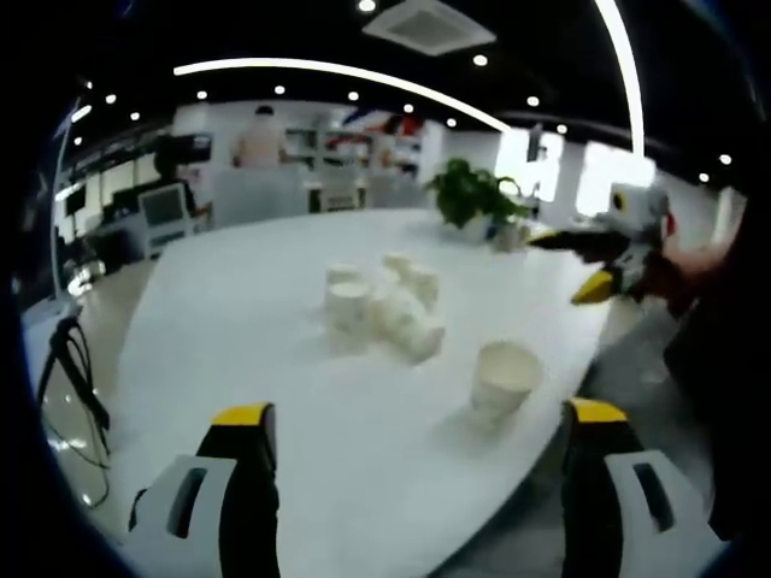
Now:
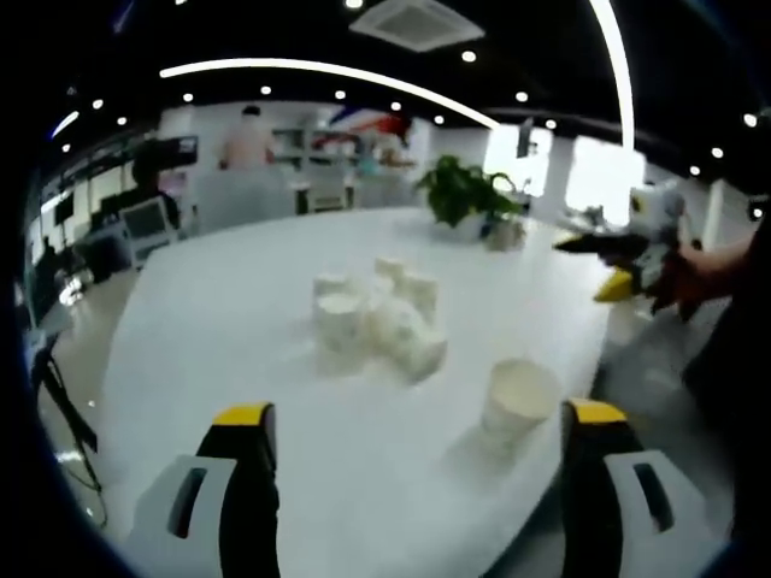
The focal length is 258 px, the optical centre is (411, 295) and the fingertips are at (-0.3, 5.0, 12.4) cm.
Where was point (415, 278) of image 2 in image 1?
[419, 272]
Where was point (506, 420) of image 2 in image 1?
[492, 395]
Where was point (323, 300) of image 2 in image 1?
[335, 287]
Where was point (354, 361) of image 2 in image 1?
[361, 343]
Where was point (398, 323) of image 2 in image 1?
[400, 311]
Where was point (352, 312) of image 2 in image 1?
[361, 297]
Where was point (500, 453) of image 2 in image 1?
[487, 428]
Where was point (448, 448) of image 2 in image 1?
[440, 426]
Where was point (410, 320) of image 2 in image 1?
[411, 308]
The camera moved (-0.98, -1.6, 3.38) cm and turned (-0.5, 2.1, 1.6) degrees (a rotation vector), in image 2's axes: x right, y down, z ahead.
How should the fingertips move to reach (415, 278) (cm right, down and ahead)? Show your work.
Match in image 1: (419, 272)
Lens distortion: small
Corrected for the turn = (419, 272) rotated by (0.5, -2.1, -1.6) degrees = (409, 270)
Shift in y = 270 - 278 = -8 px, too small to triangulate
Estimated depth ≈ 36.1 cm
Right of the camera = (x - centre x) * depth / focal length = (415 - 411) * 36.1 / 258 = 0.6 cm
Down from the camera = (y - centre y) * depth / focal length = (278 - 295) * 36.1 / 258 = -2.4 cm
From the fingertips = (right, down, depth) - fingertips = (0.6, -2.4, 36.1) - (-0.3, 5.0, 12.4) = (0.9, -7.4, 23.7) cm
Would the fingertips close on that exact spot? no
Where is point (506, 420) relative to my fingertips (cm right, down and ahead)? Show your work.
Match in image 1: (492, 395)
Lens distortion: too large to triangulate
Estimated depth ≈ 17.2 cm
Right of the camera ≈ 7.4 cm
Down from the camera ≈ 9.6 cm
From the fingertips = (right, down, depth) - fingertips = (7.4, 9.6, 17.2) - (-0.3, 5.0, 12.4) = (7.7, 4.6, 4.8) cm
Would the fingertips close on that exact spot? no
